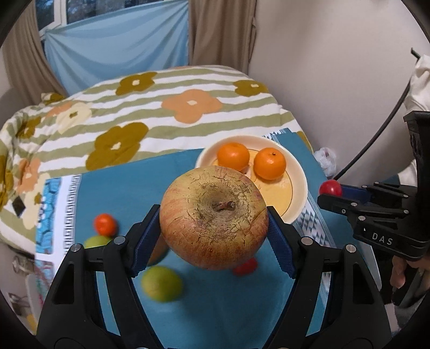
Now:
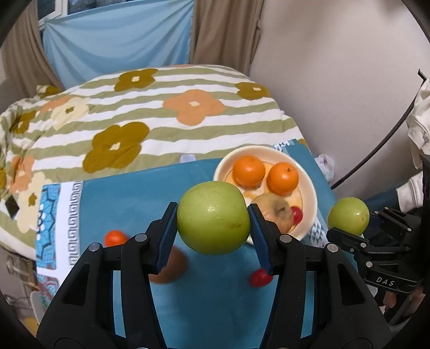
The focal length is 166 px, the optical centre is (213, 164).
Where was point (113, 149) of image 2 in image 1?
[114, 149]
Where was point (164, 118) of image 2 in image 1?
[163, 118]
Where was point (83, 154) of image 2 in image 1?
[86, 155]
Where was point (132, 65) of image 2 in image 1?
[132, 69]
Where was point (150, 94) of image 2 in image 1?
[150, 96]
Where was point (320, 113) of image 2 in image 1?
[318, 105]
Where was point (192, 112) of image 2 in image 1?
[189, 110]
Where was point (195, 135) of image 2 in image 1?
[192, 132]
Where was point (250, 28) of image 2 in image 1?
[246, 27]
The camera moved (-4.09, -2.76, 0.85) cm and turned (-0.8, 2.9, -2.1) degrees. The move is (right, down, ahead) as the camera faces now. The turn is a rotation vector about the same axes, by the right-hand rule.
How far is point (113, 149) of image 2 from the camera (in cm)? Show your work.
In image 1: (114, 149)
Lens distortion: too large to triangulate
Estimated depth ≈ 53.6 cm
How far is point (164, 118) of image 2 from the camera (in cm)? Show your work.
In image 1: (163, 118)
Lens distortion: small
Without the rotation = (163, 118) rotated by (0.8, -2.9, 2.1) degrees = (155, 113)
Shift in x = 155 - 164 = -9 px, too small to triangulate
Estimated depth ≈ 65.8 cm
